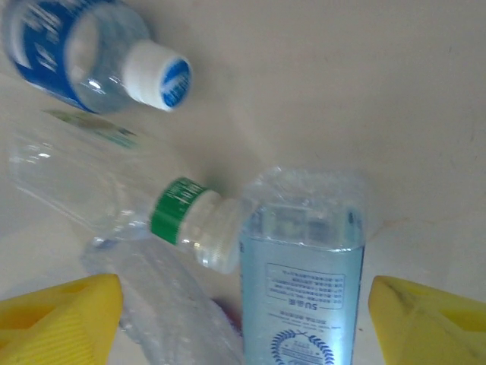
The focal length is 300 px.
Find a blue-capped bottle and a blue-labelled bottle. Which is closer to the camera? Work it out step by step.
Blue-capped bottle: at (88, 52), depth ≈ 14.5 cm
Blue-labelled bottle: at (302, 237), depth ≈ 12.2 cm
Comparison: 12.2 < 14.5
Closer to the camera: blue-labelled bottle
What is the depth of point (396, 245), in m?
0.160
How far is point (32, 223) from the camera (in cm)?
30.1
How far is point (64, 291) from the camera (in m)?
0.078
